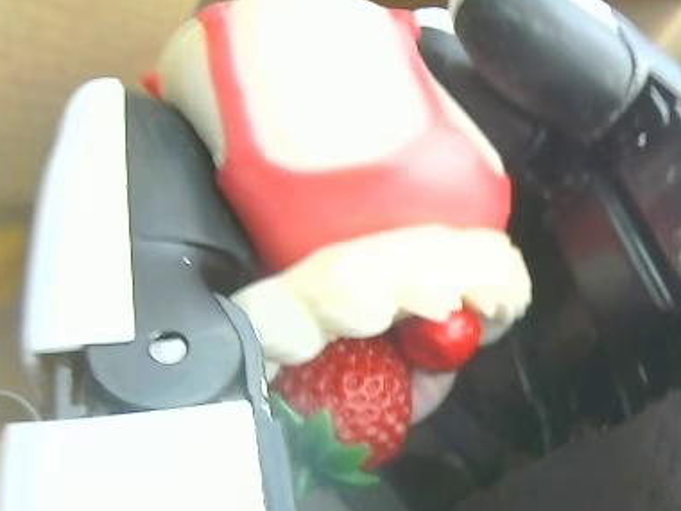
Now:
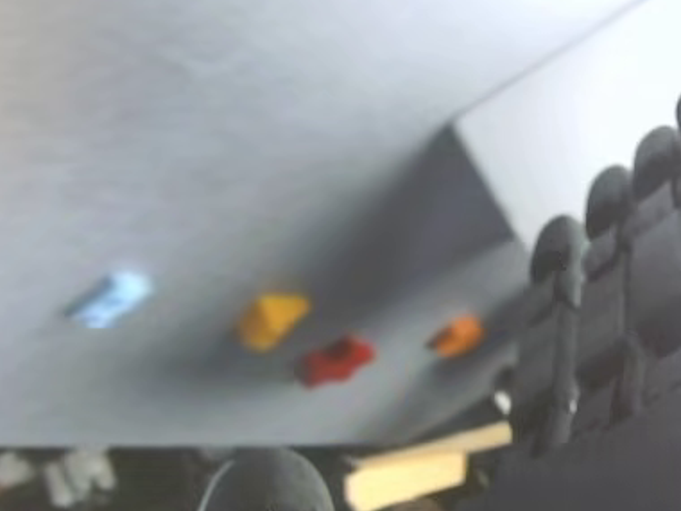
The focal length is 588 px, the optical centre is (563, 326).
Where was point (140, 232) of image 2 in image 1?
out of view
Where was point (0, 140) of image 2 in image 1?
out of view
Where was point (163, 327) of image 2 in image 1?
out of view
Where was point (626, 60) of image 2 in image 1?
out of view
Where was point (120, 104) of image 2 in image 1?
out of view
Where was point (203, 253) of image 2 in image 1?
out of view
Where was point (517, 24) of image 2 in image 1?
out of view
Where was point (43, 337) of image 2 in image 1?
out of view
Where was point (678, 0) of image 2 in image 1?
out of view
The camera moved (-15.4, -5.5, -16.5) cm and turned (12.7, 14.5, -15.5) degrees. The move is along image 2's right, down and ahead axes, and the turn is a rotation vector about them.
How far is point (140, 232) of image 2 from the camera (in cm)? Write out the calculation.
In image 1: out of view, so can't triangulate
Depth ≈ 27.4 cm
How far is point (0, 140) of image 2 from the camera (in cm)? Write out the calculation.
In image 1: out of view, so can't triangulate
Depth ≈ 20.2 cm
